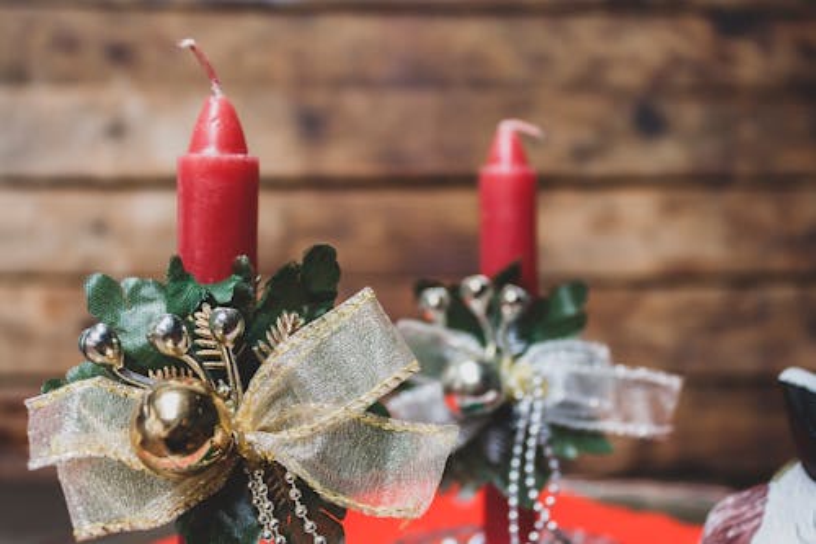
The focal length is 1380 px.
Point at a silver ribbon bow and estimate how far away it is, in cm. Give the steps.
Position in the image: (562, 376)
Edge pixels: (421, 363), (676, 402)
Size in the image = √((676 - 421)² + (402 - 363)²) = 258 px
Physical size ≈ 9.5 cm
Depth = focal length × physical size / size in the image = 1380 × 9.5 / 258 = 50.8 cm
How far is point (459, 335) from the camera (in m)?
0.505
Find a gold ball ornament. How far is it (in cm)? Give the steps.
Position in the image: (181, 428)
Edge pixels: (133, 446), (227, 409)
Size in the image = √((227 - 133)² + (446 - 409)²) = 101 px
Physical size ≈ 2.7 cm
Depth = focal length × physical size / size in the image = 1380 × 2.7 / 101 = 36.9 cm
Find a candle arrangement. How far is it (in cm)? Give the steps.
Position in the image: (519, 366)
Edge pixels: (500, 124), (549, 533)
Size in the image = √((549 - 500)² + (533 - 124)²) = 412 px
Physical size ≈ 15.0 cm
Depth = focal length × physical size / size in the image = 1380 × 15.0 / 412 = 50.2 cm
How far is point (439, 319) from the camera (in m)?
0.503
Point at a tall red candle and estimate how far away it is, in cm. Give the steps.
Position in the image: (216, 188)
Edge pixels: (191, 40), (217, 280)
Size in the image = √((217 - 191)² + (280 - 40)²) = 241 px
Physical size ≈ 7.0 cm
Depth = focal length × physical size / size in the image = 1380 × 7.0 / 241 = 40.1 cm
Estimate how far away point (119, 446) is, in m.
0.374
